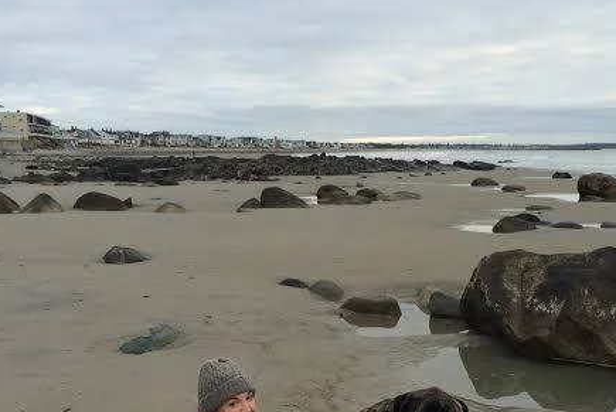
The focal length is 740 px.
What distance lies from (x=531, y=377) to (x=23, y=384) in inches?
187

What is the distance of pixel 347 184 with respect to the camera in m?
36.7

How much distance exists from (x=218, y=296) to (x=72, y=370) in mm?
3171

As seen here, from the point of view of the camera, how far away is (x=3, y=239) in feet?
47.2

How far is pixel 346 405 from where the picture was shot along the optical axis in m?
6.23

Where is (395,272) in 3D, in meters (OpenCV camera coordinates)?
(1.42, 1.07, 11.77)

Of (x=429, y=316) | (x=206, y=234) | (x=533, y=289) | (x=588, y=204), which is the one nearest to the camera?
(x=533, y=289)

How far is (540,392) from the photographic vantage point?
22.3 ft

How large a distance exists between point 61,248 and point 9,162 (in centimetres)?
5028

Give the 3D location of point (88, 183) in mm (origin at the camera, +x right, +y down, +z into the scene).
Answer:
(-9900, -987, 34488)

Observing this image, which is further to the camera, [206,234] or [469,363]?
[206,234]

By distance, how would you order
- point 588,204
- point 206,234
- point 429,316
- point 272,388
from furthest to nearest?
1. point 588,204
2. point 206,234
3. point 429,316
4. point 272,388

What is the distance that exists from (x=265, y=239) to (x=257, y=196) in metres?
12.9

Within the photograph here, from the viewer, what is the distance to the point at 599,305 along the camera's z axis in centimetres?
746

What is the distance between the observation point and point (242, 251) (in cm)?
1357

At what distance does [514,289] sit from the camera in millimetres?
7990

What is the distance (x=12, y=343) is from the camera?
25.0 ft

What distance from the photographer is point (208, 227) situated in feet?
55.7

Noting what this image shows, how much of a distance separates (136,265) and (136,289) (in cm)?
172

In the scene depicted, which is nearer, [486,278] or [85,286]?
[486,278]

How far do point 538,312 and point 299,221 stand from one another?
1113 centimetres

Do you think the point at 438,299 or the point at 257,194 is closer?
the point at 438,299

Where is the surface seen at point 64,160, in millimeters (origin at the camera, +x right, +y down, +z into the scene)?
(-20895, -3825, 65870)
